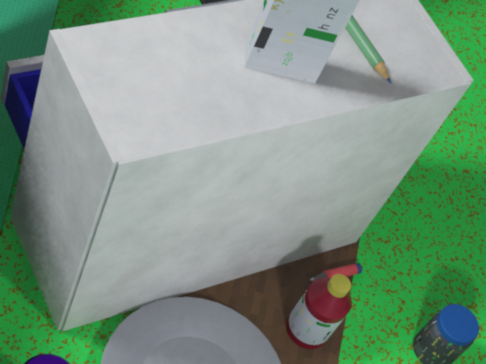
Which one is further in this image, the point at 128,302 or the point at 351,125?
the point at 128,302

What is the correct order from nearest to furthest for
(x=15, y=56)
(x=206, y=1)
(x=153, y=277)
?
(x=153, y=277), (x=206, y=1), (x=15, y=56)

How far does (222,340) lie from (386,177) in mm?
331

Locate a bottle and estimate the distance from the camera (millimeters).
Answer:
(320,312), 1449 millimeters

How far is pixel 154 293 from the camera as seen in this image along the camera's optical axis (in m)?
1.465

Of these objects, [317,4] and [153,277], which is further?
[153,277]

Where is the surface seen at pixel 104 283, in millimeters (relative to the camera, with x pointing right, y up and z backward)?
(-181, -132, -1357)

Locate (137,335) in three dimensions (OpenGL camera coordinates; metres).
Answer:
(-0.146, -0.214, -1.445)

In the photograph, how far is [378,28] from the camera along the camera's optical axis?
4.460 feet

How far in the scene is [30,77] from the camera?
56.71 inches

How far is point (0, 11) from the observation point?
2.957 m

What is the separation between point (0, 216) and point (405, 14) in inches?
58.17

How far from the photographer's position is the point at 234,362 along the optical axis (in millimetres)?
1474

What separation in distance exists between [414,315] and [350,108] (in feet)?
1.593

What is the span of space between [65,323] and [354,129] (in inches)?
18.57

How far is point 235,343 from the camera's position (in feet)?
4.875

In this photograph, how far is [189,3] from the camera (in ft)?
6.118

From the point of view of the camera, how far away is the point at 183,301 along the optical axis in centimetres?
149.1
